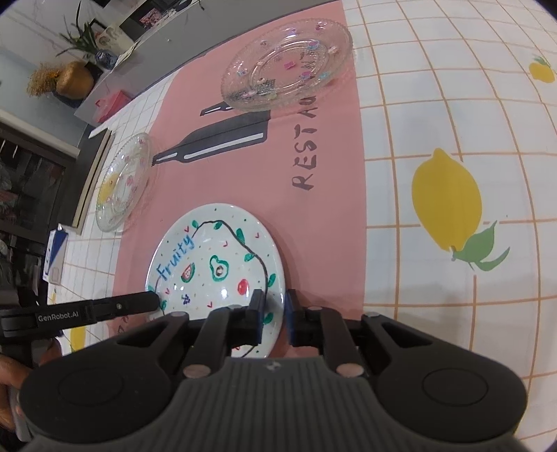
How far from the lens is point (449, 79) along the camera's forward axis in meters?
0.145

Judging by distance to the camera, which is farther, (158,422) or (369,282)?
(369,282)

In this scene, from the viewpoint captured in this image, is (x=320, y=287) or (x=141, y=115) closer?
(x=320, y=287)

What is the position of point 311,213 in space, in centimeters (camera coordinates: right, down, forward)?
(2.5, -1.5, 17.8)

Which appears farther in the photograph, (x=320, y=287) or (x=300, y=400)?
(x=320, y=287)

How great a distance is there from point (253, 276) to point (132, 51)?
1730 millimetres

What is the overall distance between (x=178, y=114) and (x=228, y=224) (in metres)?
0.220

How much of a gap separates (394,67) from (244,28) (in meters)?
1.308

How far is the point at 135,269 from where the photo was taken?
10.36 inches

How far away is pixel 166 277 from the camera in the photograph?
203mm

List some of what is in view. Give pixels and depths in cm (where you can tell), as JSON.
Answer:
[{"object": "large clear glass plate", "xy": [124, 184]}, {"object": "table", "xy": [453, 104], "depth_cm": 14.2}]

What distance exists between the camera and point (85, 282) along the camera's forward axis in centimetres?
33.4

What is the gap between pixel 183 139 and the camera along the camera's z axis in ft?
0.917

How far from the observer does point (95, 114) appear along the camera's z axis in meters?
1.507

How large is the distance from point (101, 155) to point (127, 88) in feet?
5.031

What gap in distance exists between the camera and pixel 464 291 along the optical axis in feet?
0.388

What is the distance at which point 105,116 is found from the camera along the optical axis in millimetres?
1438

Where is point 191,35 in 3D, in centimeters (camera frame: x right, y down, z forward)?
(-45.7, -109.6, 107.4)
